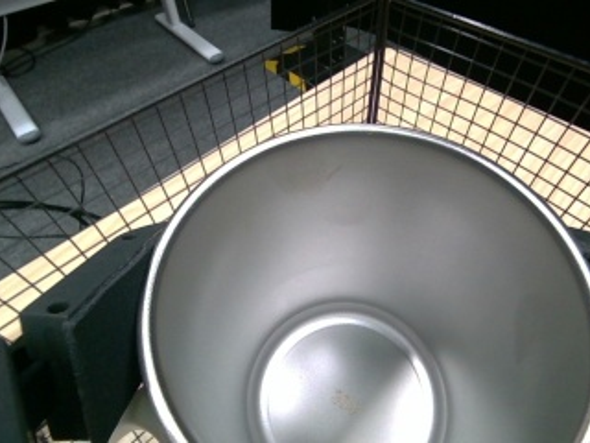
nearer the camera, the spot at (x=231, y=21) or the spot at (x=87, y=107) - the spot at (x=87, y=107)
the spot at (x=181, y=67) distance to camera - 166 centimetres
distance from the spot at (x=11, y=143) to the spot at (x=181, y=67) - 66 centimetres
